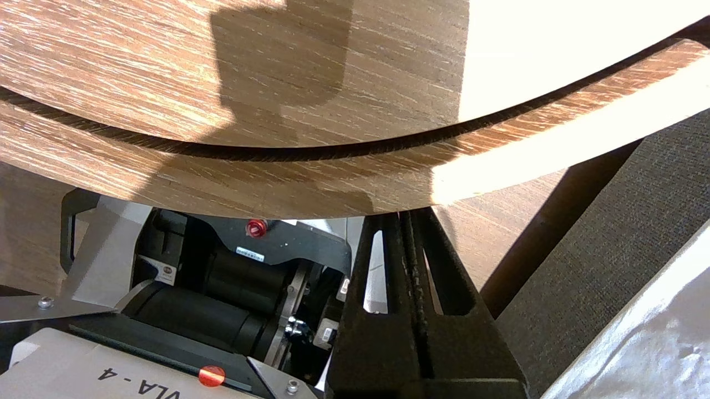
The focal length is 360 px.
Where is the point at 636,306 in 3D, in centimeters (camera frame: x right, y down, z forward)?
(35.2, 13.2, 44.1)

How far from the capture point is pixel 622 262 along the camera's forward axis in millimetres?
506

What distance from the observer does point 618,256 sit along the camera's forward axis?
521 mm

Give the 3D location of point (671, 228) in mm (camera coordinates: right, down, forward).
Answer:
(408, 35, 454)

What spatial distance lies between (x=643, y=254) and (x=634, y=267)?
0.02 meters

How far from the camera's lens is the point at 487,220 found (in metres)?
0.79

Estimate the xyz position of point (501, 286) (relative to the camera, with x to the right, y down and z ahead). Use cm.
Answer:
(34.3, 19.9, 83.2)

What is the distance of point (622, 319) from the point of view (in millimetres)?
449

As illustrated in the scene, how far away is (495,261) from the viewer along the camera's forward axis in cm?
81.8

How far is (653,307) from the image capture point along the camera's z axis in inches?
16.66

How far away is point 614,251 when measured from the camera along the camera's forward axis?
20.89 inches

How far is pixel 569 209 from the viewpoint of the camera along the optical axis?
74.8 centimetres

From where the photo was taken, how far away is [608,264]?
533 mm
